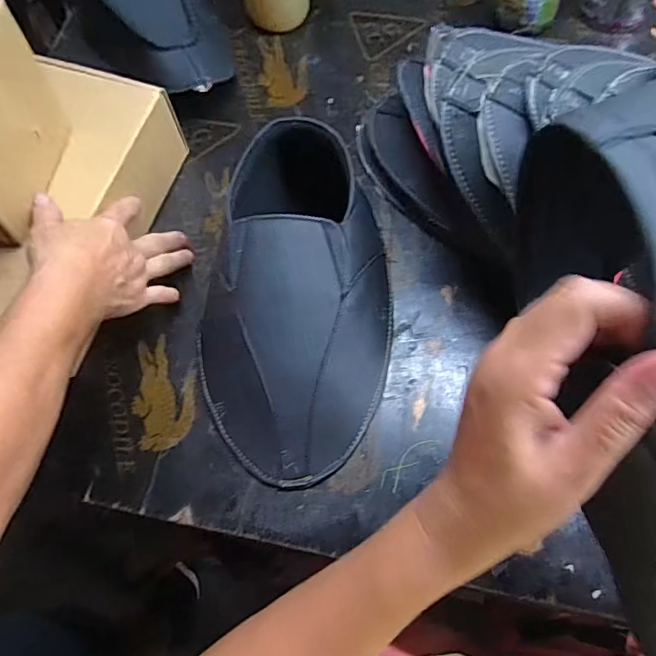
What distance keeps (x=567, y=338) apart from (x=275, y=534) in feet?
0.977

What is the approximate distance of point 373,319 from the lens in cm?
44.7

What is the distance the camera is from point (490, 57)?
406 millimetres

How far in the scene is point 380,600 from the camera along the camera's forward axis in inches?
8.17

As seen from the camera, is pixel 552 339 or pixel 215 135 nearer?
pixel 552 339

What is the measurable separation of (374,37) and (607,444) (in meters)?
0.595

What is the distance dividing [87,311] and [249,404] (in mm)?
133

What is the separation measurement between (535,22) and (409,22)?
0.141 meters

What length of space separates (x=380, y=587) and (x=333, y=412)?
0.704 ft

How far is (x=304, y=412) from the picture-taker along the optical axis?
0.414 metres

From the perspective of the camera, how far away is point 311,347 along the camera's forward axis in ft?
1.381

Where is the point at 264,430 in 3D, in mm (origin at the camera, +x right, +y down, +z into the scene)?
(-52, 89, 411)

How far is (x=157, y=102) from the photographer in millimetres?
519

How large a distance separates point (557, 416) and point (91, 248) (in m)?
0.354

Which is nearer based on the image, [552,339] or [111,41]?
[552,339]

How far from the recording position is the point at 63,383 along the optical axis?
13.20 inches

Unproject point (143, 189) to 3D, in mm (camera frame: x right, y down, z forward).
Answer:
(-169, -120, 512)

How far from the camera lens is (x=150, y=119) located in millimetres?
513

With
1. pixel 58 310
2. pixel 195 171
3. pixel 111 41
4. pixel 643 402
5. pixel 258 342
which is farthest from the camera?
pixel 111 41

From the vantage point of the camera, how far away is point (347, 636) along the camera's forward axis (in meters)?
0.212

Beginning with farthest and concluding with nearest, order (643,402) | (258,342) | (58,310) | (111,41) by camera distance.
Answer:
1. (111,41)
2. (258,342)
3. (58,310)
4. (643,402)

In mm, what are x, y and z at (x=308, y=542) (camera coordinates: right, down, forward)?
(-16, 176, 380)

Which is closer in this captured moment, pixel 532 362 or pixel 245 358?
pixel 532 362
